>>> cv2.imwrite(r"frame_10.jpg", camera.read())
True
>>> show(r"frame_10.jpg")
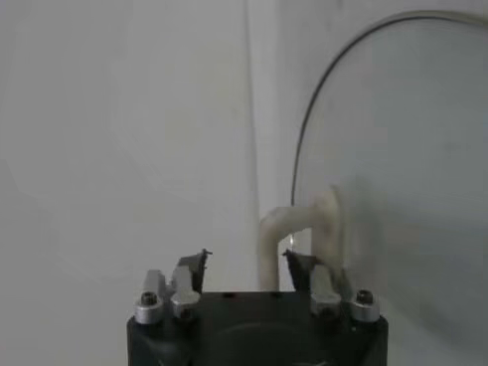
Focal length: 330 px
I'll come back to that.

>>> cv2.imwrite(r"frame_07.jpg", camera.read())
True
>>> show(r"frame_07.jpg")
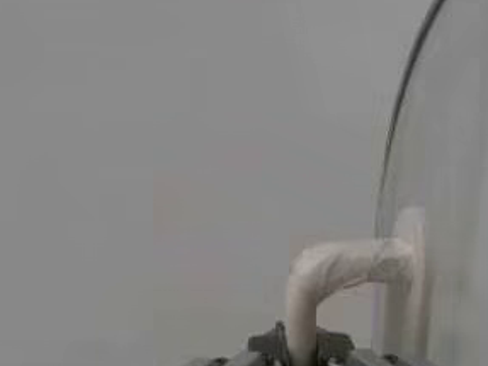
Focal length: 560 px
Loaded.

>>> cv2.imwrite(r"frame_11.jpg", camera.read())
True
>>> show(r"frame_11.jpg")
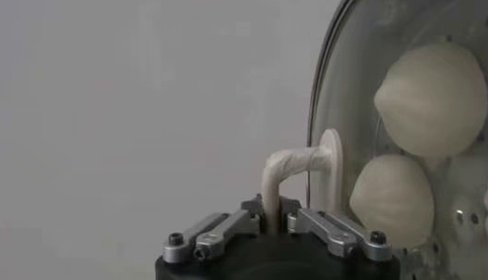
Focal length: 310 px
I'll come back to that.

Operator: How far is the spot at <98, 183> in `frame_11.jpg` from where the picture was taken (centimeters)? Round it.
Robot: It's about 50 cm away.
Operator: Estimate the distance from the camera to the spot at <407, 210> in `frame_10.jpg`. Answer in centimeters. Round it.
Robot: The depth is 18 cm.
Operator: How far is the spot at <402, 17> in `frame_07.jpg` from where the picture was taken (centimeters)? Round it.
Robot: 50 cm or so.
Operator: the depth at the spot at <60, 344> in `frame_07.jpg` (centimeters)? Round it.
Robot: Somewhere near 49 cm.
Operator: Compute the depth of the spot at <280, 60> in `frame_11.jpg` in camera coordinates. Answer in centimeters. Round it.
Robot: 58 cm from the camera.
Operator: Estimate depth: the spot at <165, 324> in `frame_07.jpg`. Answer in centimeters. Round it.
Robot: Roughly 49 cm from the viewpoint.
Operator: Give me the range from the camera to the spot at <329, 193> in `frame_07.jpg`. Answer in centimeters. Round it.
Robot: I'd estimate 50 cm.
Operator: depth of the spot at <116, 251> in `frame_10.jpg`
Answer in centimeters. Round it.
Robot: I'd say 46 cm.
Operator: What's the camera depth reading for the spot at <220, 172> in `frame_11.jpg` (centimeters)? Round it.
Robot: Roughly 53 cm from the viewpoint.
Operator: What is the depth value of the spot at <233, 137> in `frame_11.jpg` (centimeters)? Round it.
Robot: 55 cm from the camera.
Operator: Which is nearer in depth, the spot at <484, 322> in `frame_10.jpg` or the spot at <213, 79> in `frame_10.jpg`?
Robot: The spot at <484, 322> in `frame_10.jpg` is nearer.
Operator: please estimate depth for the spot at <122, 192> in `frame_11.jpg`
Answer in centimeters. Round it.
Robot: Approximately 51 cm.
